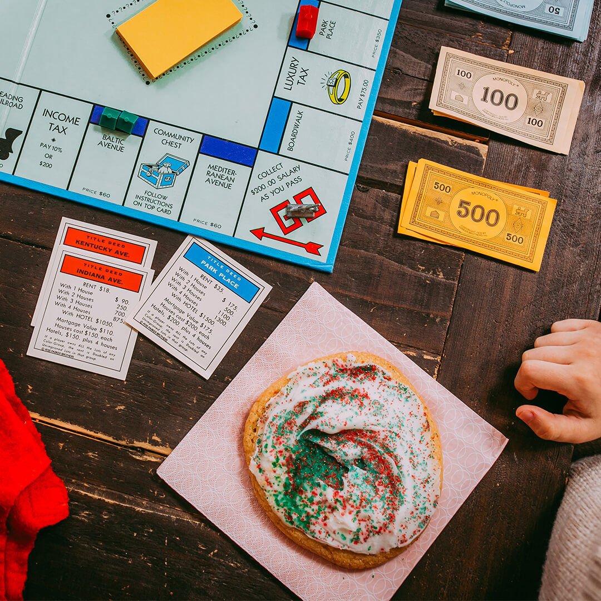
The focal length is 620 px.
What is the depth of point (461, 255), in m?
0.446
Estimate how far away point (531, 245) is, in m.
0.445
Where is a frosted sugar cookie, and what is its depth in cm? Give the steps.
Pixel: (345, 459)
Opposite edges: (305, 365), (388, 558)
Size in the image = √((388 - 305)² + (558 - 365)²) = 210 px
True size ≈ 14.0 cm
Distance from the camera = focal length × true size / size in the image = 620 × 14.0 / 210 = 41.3 cm
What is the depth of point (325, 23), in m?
0.448
